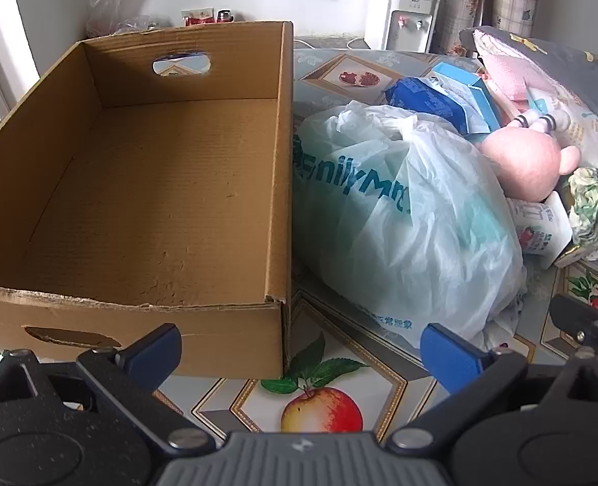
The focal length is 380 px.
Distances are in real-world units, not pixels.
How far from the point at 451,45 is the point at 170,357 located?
192.6 centimetres

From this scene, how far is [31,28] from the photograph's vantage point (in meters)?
1.070

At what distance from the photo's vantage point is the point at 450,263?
8.61 inches

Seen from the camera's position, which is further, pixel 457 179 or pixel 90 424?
pixel 457 179

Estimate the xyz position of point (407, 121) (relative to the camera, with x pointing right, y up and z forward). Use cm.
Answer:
(8.4, 9.4, 27.7)

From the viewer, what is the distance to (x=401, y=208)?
23.6cm

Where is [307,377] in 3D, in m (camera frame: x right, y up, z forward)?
(0.006, -0.090, 0.245)

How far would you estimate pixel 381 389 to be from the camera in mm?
239

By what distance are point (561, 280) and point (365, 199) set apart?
231 millimetres

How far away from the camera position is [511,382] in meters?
0.075

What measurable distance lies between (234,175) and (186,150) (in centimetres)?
7.2

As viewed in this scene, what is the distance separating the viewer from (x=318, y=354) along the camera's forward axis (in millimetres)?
255

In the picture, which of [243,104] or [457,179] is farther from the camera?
[243,104]

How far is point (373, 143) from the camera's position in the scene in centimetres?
25.7

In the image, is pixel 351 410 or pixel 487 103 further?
pixel 487 103

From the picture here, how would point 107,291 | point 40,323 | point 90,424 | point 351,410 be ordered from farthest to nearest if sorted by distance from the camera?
point 107,291, point 351,410, point 40,323, point 90,424

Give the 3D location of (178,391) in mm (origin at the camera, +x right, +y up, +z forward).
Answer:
(-82, -101, 237)

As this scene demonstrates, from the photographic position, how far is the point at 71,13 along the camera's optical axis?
1.332 metres

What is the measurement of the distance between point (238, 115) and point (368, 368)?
32.7cm

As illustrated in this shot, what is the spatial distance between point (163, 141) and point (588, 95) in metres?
0.739

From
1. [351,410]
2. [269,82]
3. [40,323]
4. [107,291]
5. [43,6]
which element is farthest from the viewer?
[43,6]

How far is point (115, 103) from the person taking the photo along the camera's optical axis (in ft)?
1.481

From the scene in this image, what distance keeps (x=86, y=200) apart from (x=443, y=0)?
1759 millimetres
